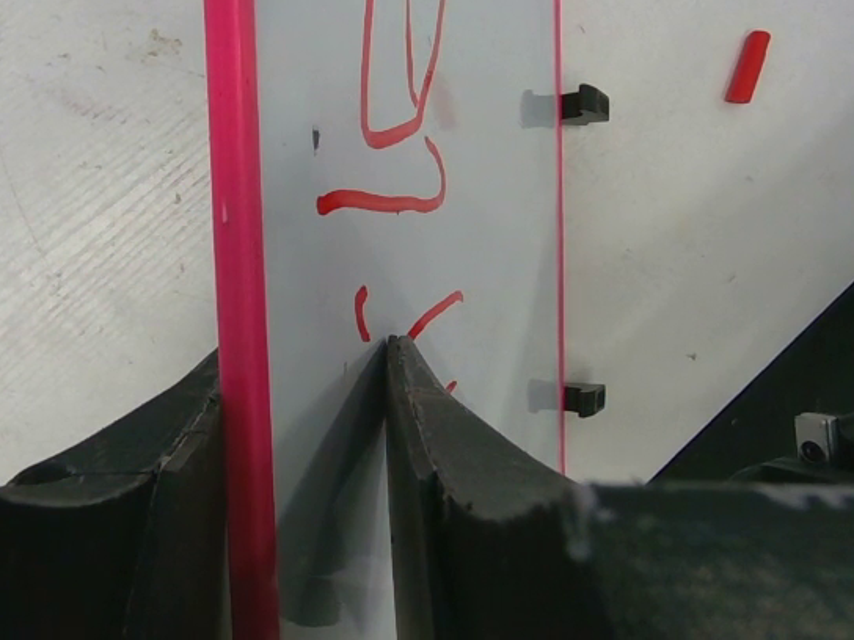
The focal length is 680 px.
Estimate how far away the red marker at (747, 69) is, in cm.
37.1
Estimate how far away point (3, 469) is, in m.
0.323
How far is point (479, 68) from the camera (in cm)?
20.7
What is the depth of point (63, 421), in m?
0.327
